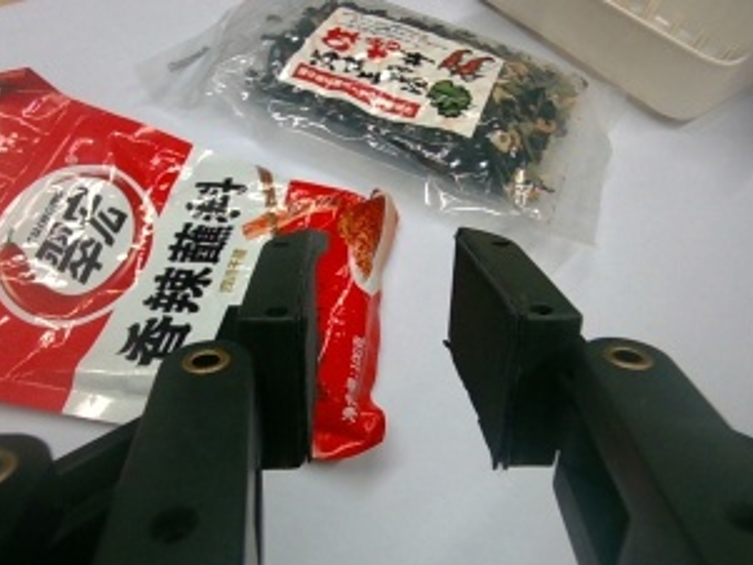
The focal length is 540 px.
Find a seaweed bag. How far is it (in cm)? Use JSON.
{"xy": [358, 73], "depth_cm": 32.9}
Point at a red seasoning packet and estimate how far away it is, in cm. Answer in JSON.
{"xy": [46, 256], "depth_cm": 23.4}
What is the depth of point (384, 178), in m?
0.299
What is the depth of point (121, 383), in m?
0.209
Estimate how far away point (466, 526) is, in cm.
20.5
